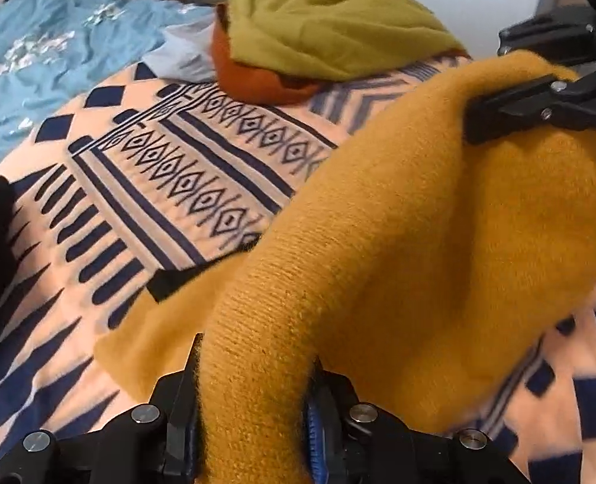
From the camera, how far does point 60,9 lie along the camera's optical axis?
0.992m

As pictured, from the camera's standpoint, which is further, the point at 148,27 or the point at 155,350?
the point at 148,27

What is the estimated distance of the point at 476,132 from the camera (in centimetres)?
13.3

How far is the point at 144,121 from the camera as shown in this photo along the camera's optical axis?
0.391m

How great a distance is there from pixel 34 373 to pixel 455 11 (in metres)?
1.731

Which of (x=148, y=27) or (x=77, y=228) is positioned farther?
(x=148, y=27)

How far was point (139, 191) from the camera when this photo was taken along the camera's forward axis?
33.2 cm

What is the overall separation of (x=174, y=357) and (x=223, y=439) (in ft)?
0.557

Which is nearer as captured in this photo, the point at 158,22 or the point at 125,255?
the point at 125,255

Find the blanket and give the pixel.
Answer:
(147, 168)

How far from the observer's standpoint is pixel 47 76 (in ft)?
2.346

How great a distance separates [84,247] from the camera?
0.301 m

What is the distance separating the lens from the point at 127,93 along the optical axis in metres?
0.431

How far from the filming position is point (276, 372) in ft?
0.274

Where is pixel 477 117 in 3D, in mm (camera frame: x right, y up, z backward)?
(73, 50, -129)

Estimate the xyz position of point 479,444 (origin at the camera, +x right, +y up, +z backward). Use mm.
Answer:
(43, -45, -66)

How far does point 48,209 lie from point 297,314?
36.4 centimetres

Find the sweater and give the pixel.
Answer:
[460,263]

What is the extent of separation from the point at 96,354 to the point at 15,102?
0.842 meters
